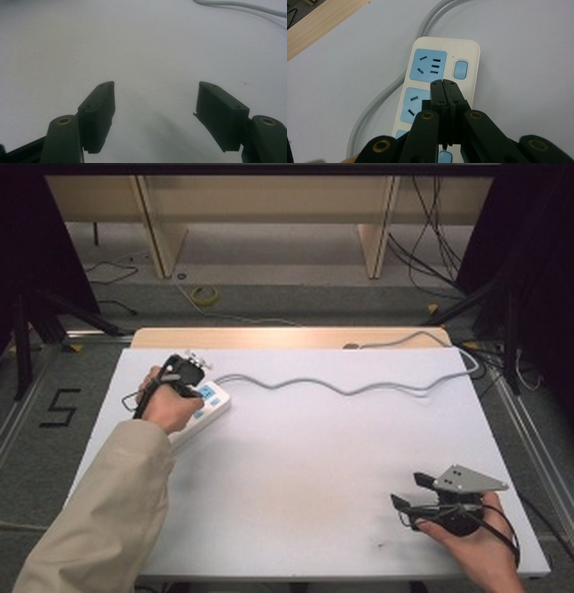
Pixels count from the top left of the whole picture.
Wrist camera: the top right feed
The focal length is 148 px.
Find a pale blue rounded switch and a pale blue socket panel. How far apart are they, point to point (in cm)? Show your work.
Pale blue rounded switch: at (461, 70), depth ≈ 14.1 cm
Pale blue socket panel: at (427, 64), depth ≈ 15.0 cm
Difference across the image ≈ 3.3 cm
Depth difference = 15.0 − 14.1 = 0.9 cm
Straight-line distance = √(difference across the image² + depth difference²) = √(3.3² + 0.9²) = 3.4 cm
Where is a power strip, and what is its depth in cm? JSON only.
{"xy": [443, 61], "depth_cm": 14.7}
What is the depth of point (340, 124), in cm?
19.2
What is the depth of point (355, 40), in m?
0.219
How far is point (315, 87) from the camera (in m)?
0.216
